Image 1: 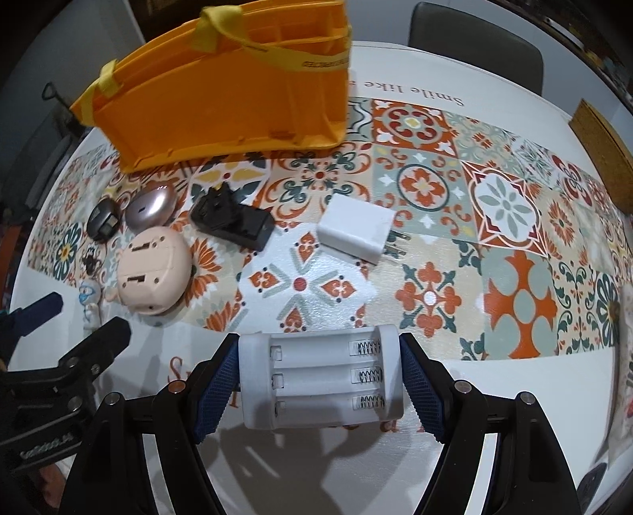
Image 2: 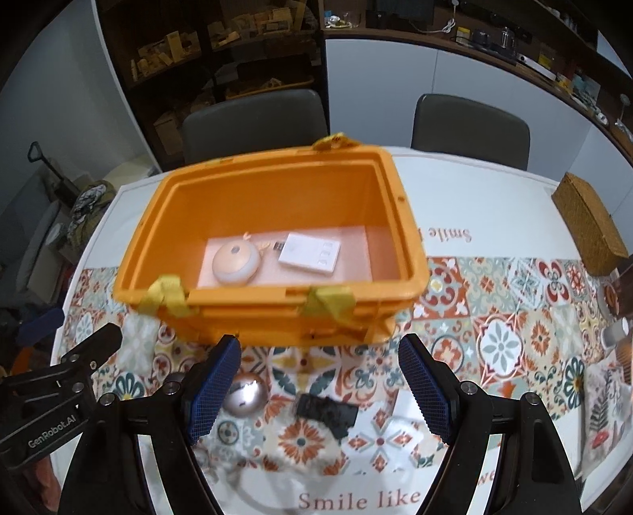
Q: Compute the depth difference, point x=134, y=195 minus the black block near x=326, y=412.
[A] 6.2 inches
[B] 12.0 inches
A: [B]
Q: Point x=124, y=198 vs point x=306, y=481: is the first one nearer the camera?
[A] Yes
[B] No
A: [B]
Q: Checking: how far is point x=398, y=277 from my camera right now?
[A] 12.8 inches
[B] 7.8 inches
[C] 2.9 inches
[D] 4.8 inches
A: [B]
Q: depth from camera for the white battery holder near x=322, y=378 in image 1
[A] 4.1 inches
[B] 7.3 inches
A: [A]
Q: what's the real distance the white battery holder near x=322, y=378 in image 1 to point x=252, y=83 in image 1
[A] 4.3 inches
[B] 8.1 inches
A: [B]
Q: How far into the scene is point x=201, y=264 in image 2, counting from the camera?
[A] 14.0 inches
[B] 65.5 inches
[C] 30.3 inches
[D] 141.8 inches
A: [A]
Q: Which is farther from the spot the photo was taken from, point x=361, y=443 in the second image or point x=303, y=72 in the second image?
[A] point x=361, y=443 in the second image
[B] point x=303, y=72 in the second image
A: [B]
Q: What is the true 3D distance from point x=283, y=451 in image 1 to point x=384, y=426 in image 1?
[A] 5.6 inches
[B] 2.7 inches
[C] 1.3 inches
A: [B]
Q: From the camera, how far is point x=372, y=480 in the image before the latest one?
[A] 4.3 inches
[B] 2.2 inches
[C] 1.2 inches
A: [A]
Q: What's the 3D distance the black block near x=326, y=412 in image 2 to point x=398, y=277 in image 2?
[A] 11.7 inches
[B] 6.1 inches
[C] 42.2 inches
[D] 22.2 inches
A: [B]
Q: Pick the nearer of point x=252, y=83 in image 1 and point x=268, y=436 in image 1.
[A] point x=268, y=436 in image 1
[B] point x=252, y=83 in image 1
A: [A]
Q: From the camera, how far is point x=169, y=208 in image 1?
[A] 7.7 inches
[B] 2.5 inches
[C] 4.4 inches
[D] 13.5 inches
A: [A]
